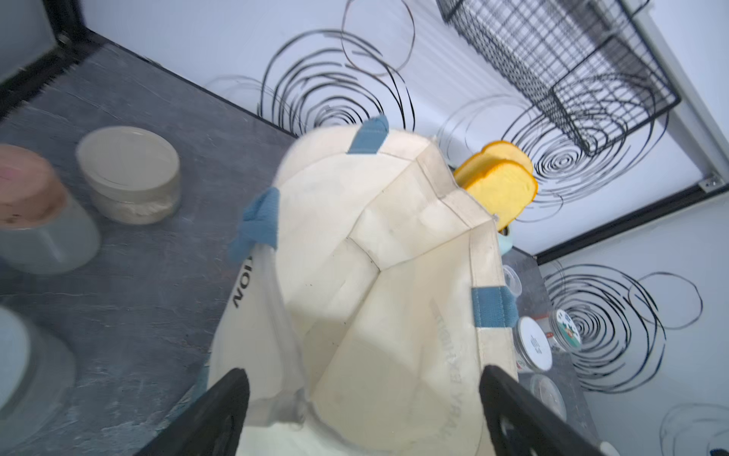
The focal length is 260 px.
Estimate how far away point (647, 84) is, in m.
0.431
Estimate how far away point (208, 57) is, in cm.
43.7
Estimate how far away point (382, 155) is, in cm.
28.0
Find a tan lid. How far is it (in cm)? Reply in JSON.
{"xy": [128, 166], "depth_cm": 25.9}
